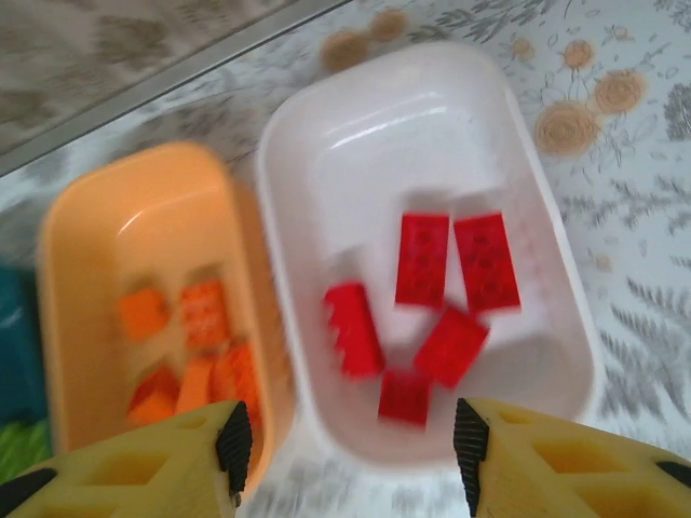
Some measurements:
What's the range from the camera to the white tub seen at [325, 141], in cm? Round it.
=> 31 cm or so.
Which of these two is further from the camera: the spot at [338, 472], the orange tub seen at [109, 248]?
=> I'd go with the orange tub seen at [109, 248].
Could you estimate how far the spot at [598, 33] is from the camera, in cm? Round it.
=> Roughly 29 cm from the viewpoint.
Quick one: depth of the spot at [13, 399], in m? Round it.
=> 0.38 m.
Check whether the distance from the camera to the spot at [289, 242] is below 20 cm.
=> Nope
